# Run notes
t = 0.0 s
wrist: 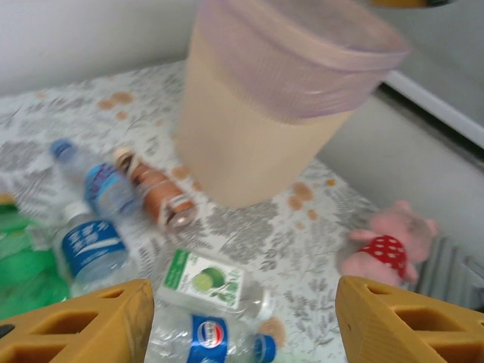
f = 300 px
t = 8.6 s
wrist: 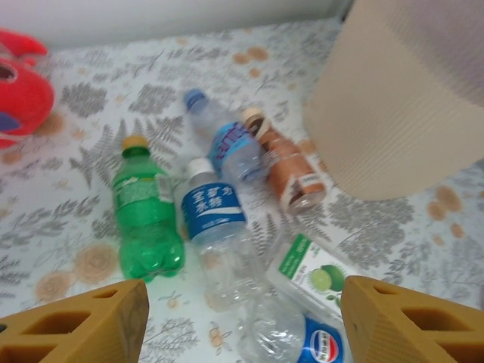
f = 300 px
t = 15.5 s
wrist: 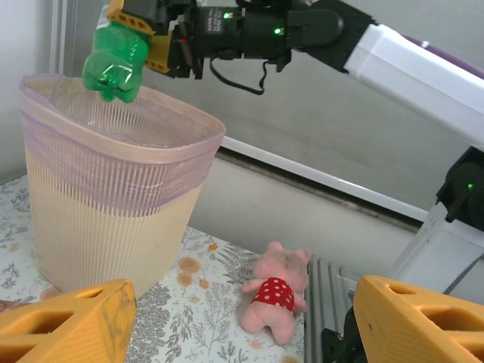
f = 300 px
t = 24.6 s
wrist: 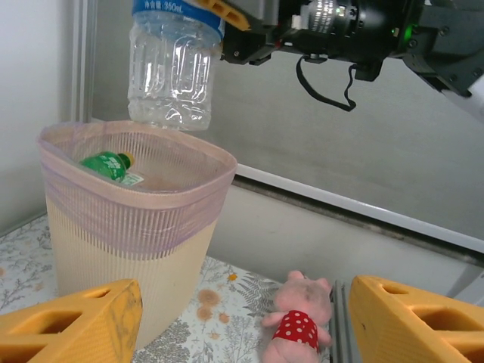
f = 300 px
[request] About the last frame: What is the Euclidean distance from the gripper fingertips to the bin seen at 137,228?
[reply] around 28.4 cm
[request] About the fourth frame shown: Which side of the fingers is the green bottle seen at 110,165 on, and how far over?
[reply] 21.0 cm to the left
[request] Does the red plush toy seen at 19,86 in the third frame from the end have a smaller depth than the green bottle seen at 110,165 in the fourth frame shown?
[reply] yes
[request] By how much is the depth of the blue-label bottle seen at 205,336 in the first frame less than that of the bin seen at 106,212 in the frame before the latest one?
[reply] 6.6 cm
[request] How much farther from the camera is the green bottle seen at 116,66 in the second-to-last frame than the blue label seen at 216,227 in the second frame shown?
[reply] 4.7 cm
